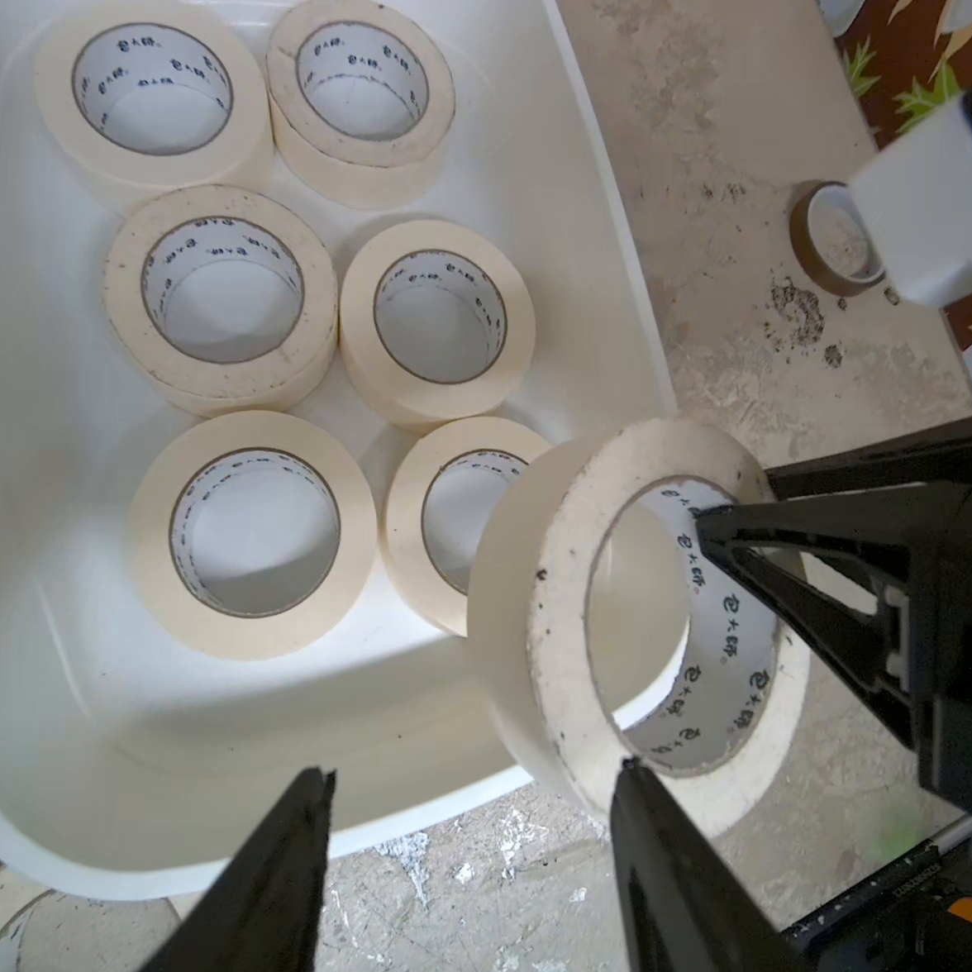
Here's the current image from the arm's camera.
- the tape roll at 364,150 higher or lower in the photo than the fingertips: Higher
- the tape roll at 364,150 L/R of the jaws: Left
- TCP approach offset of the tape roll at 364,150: 320 millimetres
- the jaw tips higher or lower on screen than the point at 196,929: Higher
